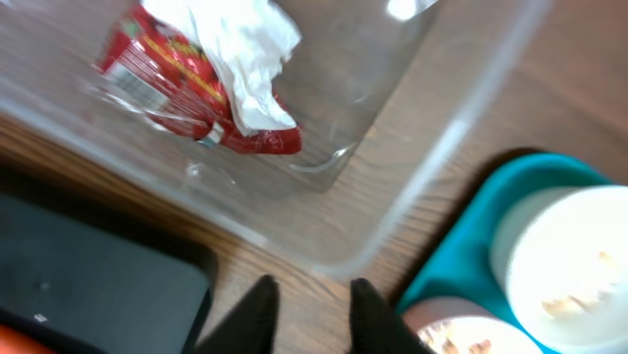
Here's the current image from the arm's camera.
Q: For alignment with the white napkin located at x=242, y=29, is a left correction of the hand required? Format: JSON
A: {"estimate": true}
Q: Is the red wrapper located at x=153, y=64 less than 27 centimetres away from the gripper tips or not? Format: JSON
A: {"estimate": true}
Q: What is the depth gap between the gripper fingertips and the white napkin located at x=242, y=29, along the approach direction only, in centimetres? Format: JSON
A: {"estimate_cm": 13.3}
